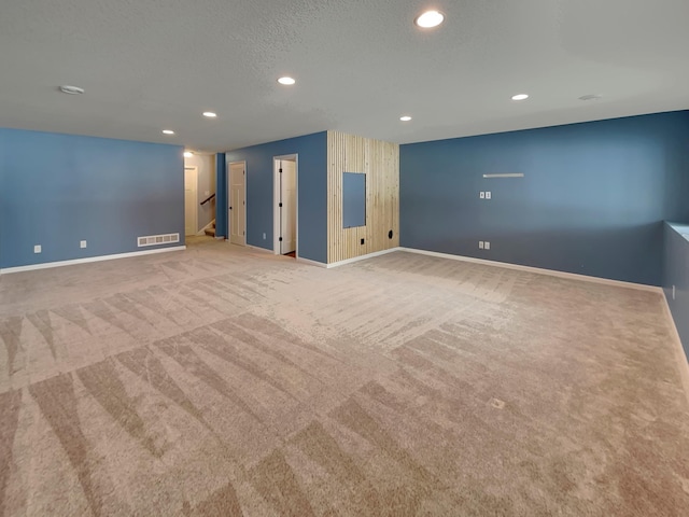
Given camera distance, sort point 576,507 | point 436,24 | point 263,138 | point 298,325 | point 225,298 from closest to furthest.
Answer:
point 576,507 → point 436,24 → point 298,325 → point 225,298 → point 263,138

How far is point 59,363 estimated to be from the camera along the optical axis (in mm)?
2500

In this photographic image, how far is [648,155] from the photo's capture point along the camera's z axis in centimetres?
457

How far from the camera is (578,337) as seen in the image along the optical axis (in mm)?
3076

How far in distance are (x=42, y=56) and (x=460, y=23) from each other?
3222 mm

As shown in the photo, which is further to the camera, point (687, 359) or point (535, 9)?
point (687, 359)

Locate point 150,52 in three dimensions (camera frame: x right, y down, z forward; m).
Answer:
(-1.52, -1.62, 2.61)

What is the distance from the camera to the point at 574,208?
17.2 ft

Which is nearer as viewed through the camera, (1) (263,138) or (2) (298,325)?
(2) (298,325)

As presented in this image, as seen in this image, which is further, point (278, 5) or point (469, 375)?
point (469, 375)

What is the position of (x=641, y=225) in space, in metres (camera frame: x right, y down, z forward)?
(4.21, -0.47, 4.71)

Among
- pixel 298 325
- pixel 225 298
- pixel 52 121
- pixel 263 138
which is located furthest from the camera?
pixel 263 138

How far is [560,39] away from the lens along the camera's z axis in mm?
2400

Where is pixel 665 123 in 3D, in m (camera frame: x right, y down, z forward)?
(4.27, -1.80, 4.42)

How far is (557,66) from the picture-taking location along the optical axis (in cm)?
290

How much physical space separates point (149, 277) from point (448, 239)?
5454 millimetres

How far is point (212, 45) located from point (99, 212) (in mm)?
5427

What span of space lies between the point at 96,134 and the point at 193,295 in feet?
13.2

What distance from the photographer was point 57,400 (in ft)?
6.77

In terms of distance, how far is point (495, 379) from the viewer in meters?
2.36

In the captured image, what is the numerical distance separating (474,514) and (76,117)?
622cm

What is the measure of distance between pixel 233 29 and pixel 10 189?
5648mm

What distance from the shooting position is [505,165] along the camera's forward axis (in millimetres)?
5887
